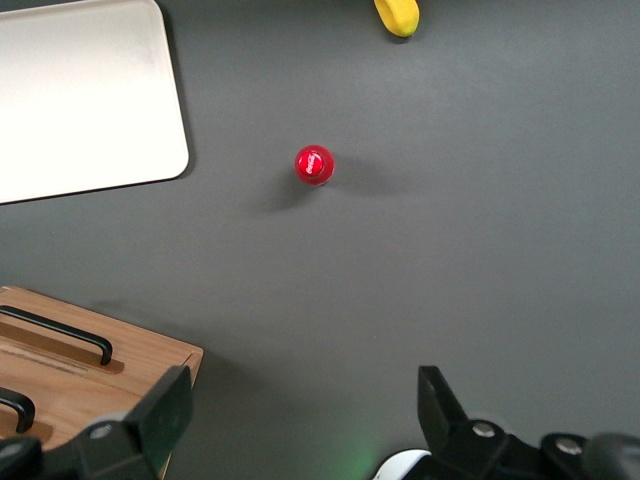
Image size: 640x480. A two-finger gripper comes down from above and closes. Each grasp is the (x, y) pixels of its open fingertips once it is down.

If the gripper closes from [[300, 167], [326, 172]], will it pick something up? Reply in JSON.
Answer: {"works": false, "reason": "too_narrow"}

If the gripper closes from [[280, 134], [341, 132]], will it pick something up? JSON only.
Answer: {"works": false, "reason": "misses"}

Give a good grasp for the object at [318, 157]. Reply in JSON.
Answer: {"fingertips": [[288, 172], [340, 159]]}

